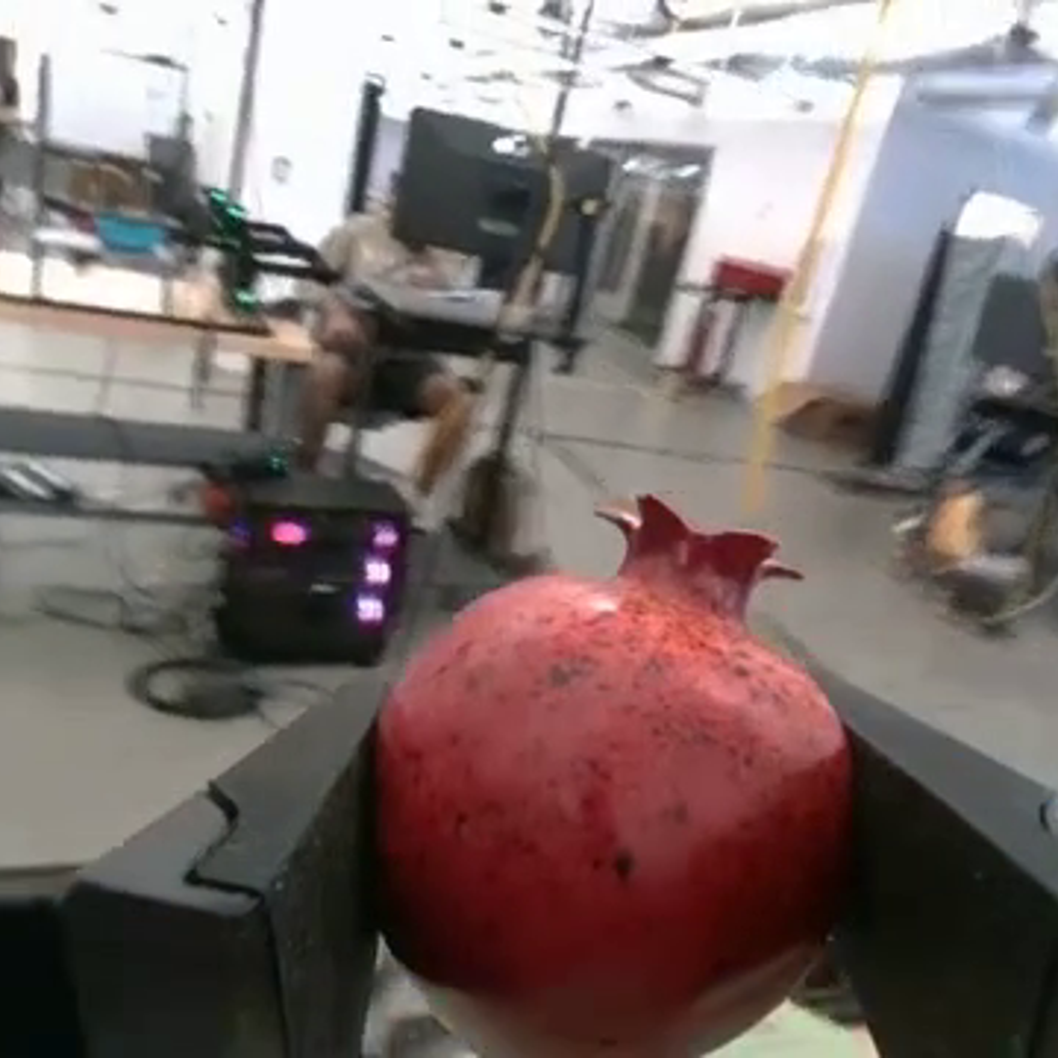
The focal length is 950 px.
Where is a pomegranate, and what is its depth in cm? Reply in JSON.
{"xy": [612, 765], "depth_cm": 7.6}
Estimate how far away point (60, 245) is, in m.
2.918
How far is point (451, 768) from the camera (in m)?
0.079
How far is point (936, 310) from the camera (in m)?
5.832
